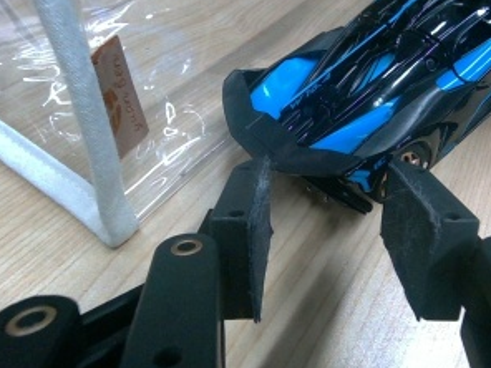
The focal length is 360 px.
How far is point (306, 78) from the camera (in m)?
0.114
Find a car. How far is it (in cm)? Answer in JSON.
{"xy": [384, 90], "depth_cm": 10.4}
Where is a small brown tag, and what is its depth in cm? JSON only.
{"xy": [125, 115], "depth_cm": 10.3}
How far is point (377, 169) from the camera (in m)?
0.099
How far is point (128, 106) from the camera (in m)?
0.104
